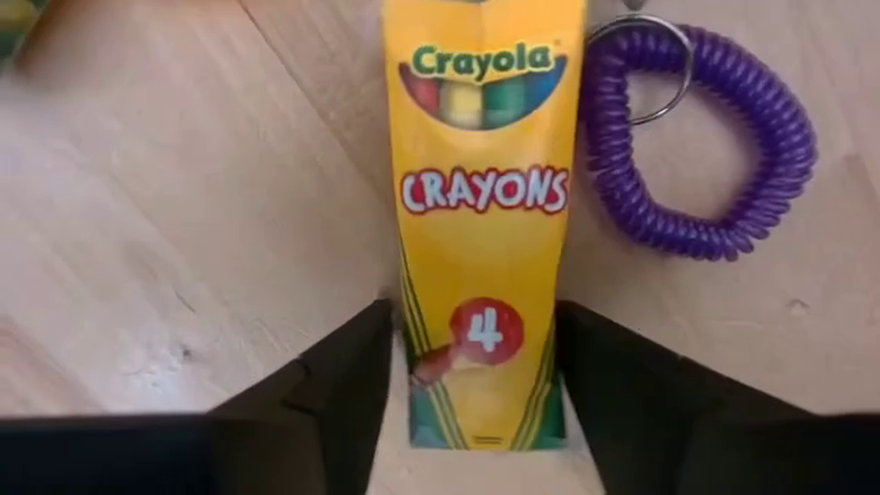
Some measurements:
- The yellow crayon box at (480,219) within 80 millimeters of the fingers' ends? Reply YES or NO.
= YES
